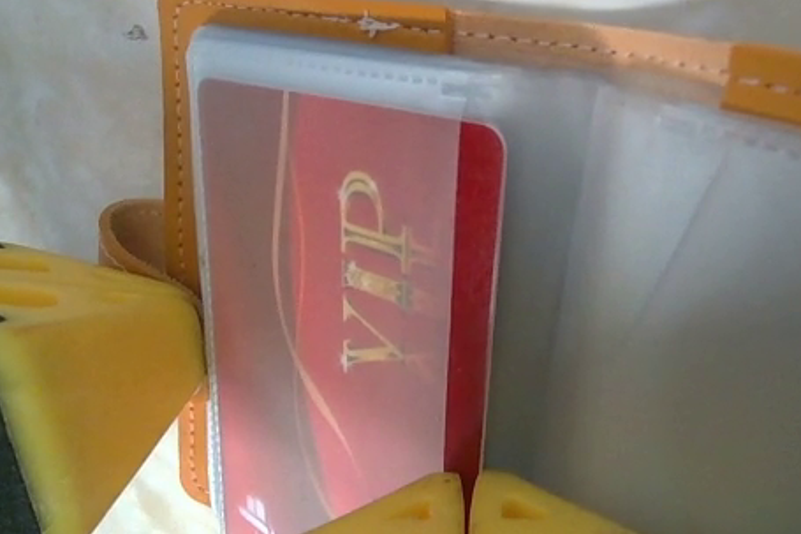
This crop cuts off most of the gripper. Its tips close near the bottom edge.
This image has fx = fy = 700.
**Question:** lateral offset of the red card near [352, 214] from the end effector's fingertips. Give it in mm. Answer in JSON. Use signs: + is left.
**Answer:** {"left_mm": 15}

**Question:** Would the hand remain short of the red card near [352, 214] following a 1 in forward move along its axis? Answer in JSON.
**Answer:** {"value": false}

